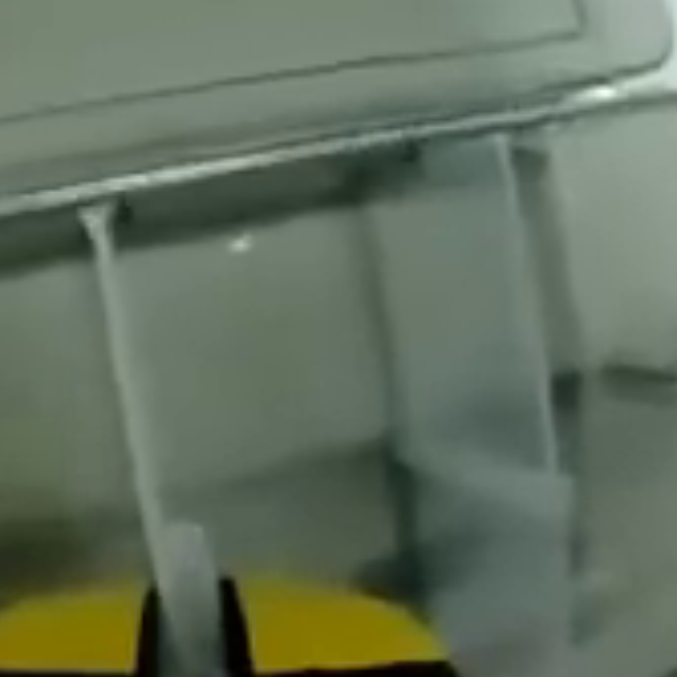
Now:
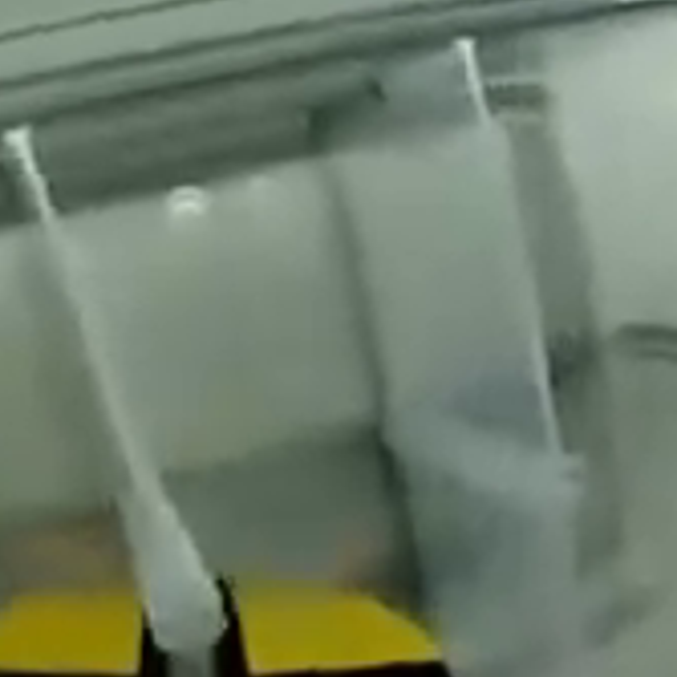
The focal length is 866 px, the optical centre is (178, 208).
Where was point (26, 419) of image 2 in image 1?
[90, 430]
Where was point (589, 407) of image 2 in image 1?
[575, 435]
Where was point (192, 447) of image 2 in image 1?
[223, 458]
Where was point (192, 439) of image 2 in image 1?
[223, 450]
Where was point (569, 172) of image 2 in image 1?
[562, 228]
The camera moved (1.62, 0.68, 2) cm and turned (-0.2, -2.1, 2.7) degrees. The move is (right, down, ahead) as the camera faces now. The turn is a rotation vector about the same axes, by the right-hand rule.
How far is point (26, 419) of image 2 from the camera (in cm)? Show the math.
Same point in image 1: (90, 430)
Lens distortion: too large to triangulate
Estimated depth ~ 13.7 cm
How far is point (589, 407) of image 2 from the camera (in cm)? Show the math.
Same point in image 1: (575, 435)
Lens distortion: too large to triangulate
Estimated depth ~ 15.4 cm
